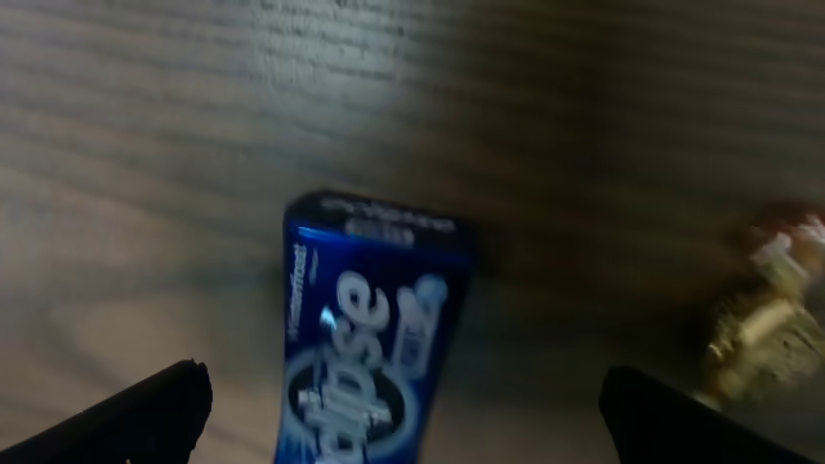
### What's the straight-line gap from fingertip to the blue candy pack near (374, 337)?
About 0.018 meters.

